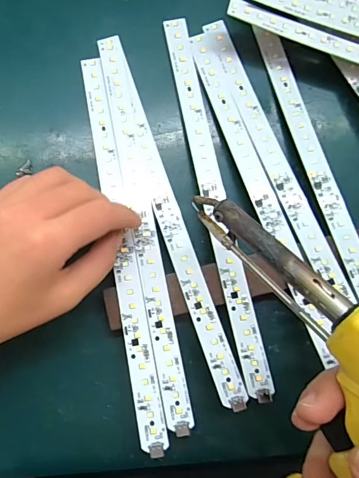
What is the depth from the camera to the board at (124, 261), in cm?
27.1
